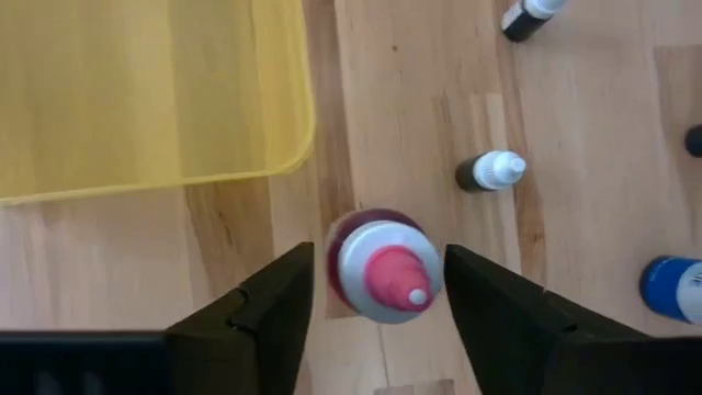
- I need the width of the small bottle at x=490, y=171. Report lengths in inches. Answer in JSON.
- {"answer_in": 0.7}
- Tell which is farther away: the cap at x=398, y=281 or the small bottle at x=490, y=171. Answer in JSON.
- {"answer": "small bottle"}
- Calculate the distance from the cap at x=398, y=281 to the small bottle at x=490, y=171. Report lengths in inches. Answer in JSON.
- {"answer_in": 3.8}
